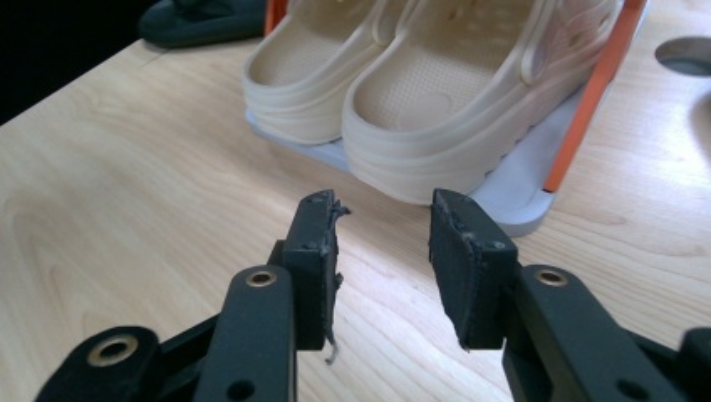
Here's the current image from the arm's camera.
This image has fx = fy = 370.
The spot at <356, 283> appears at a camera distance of 20.4cm.
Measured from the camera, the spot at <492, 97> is 18.1cm away.
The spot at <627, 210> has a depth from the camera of 19.7cm.
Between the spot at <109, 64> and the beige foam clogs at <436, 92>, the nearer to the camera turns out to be the beige foam clogs at <436, 92>.
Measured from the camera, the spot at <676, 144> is 21.6cm away.
